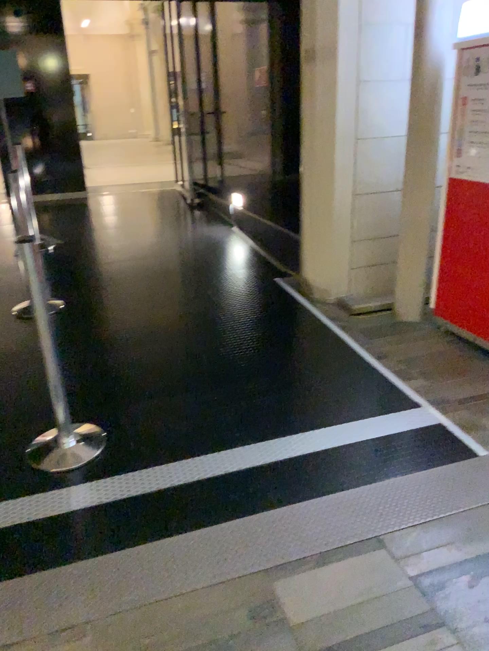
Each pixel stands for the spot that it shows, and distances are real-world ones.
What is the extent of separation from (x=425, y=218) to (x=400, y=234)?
383mm

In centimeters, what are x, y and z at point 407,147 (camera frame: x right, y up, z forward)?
(124, 129, 408)

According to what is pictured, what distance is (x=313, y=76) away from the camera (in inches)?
156

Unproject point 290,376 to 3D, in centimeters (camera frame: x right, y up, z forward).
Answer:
(27, -33, 310)

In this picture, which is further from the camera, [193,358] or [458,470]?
[193,358]

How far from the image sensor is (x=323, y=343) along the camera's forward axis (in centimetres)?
342

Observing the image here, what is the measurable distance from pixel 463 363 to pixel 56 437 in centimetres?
236

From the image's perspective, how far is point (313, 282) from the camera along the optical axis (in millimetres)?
4465

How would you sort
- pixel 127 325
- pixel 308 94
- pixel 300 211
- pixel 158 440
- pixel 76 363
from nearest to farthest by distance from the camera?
pixel 158 440 < pixel 76 363 < pixel 127 325 < pixel 308 94 < pixel 300 211

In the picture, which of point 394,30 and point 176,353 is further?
point 394,30

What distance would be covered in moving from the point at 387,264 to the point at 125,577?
3325 mm

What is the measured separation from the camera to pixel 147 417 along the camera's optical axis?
2770 mm

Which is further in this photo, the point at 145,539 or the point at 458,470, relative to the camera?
the point at 458,470

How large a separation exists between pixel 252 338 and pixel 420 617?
6.75 ft

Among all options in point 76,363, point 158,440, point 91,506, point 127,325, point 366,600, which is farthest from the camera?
point 127,325

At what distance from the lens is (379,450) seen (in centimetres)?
247

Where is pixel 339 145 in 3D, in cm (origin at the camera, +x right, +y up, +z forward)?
(71, 129, 400)

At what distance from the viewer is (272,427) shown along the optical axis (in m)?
2.67

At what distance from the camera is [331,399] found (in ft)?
9.47

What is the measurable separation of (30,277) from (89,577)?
3.86 ft

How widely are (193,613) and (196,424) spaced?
1050mm

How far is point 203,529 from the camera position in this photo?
207 cm

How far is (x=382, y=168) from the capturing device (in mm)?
4172
